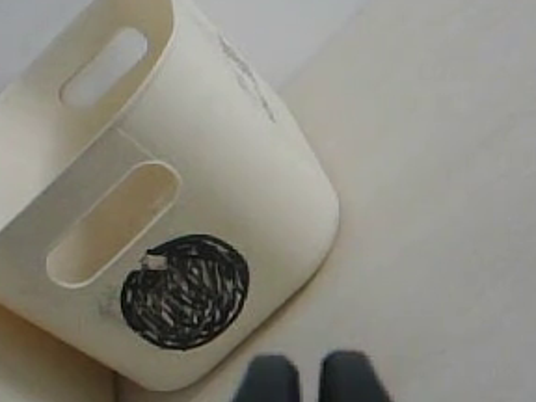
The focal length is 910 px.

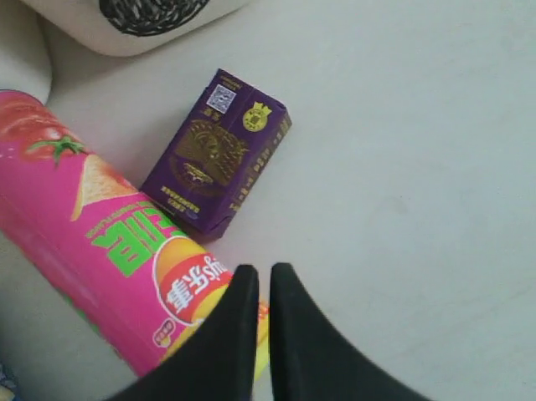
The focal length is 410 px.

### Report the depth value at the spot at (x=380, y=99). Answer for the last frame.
That's 0.26 m.

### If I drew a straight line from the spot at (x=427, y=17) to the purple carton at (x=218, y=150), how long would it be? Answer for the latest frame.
Around 0.16 m, point to point.

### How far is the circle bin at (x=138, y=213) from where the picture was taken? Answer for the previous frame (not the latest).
Approximately 0.45 m.

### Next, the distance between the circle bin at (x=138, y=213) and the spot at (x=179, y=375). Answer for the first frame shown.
Somewhere around 0.11 m.

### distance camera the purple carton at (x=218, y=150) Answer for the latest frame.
It's 0.23 m away.

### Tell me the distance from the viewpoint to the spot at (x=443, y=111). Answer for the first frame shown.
Maybe 0.51 m.

